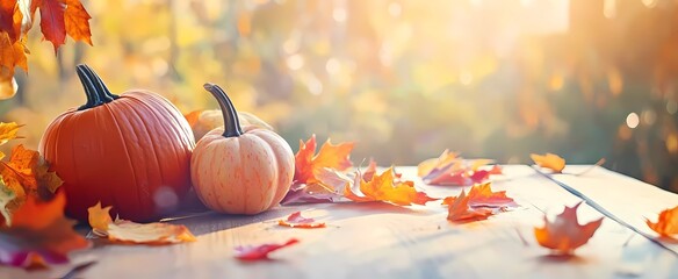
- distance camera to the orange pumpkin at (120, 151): 1.40 m
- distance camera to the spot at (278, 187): 1.46 m
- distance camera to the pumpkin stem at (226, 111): 1.48 m
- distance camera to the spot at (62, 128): 1.40 m
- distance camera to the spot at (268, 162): 1.44 m
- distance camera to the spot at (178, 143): 1.45 m
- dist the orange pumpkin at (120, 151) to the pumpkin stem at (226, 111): 0.15 m
